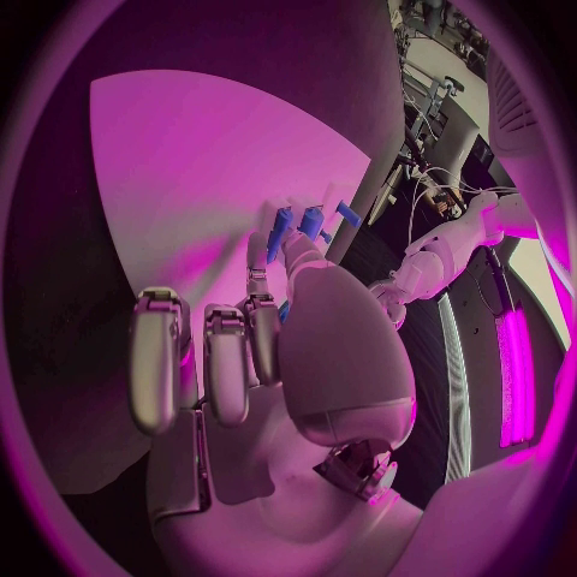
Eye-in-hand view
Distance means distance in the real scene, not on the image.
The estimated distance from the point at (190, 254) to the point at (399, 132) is 60 cm.
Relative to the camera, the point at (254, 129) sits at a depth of 8 cm.
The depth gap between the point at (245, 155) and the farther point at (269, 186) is 3 cm.
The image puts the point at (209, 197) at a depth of 9 cm.
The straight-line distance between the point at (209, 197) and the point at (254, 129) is 4 cm.
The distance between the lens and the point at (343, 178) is 22 cm.
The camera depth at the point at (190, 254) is 10 cm.
